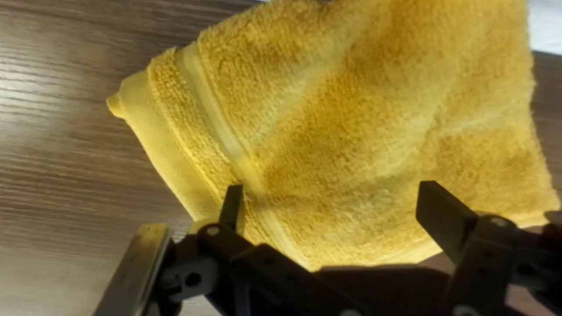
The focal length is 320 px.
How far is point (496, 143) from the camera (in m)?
0.151
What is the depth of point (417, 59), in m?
0.135
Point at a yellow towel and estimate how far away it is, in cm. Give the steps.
Pixel: (330, 101)
Endpoints: (142, 145), (530, 117)
Span in pixels = sqrt((530 - 142)^2 + (145 - 117)^2) = 389 px
Physical span: about 17.6 cm
Depth = focal length * physical span / span in pixels = 320 * 17.6 / 389 = 14.5 cm
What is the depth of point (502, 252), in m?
0.089
